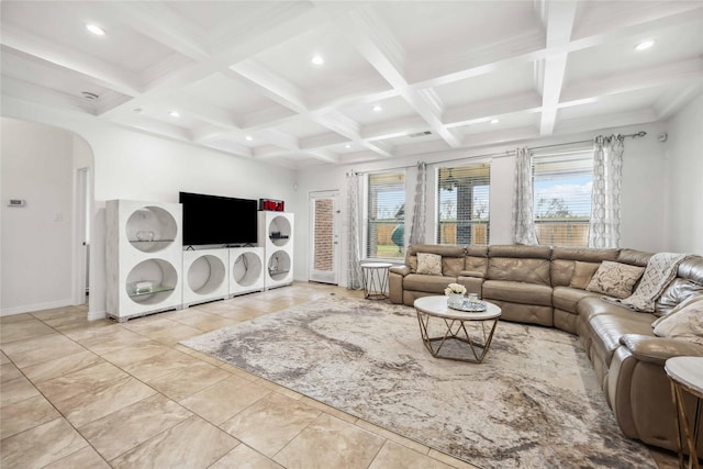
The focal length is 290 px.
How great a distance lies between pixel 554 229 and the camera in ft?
14.7

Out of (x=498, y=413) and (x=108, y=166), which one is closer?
(x=498, y=413)

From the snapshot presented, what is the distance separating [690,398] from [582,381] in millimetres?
880

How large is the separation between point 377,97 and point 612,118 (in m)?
3.30

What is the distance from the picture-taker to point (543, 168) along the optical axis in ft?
15.0

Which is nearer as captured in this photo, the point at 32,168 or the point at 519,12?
the point at 519,12

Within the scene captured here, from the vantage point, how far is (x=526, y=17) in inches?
87.3

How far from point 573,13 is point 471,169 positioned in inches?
129

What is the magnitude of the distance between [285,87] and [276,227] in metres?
3.67

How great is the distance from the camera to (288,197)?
6840 mm

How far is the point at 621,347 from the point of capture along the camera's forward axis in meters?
1.85

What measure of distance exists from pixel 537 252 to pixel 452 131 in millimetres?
2203

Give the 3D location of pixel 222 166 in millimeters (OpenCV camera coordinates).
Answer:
(-2411, -1272, 5426)

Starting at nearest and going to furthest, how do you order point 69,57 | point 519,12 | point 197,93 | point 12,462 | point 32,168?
point 12,462
point 519,12
point 69,57
point 197,93
point 32,168

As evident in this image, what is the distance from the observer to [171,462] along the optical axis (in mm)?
1485

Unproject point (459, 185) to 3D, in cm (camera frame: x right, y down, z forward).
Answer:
(195, -89, 523)

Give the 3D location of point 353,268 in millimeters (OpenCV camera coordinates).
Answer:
(34, 707, 6031)

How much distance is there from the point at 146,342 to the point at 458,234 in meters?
4.77

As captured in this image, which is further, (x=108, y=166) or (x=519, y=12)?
(x=108, y=166)

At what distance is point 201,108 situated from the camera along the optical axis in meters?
3.78

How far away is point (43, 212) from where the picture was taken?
4.20 meters

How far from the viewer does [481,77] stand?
121 inches

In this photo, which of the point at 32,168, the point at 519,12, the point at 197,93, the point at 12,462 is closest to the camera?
the point at 12,462
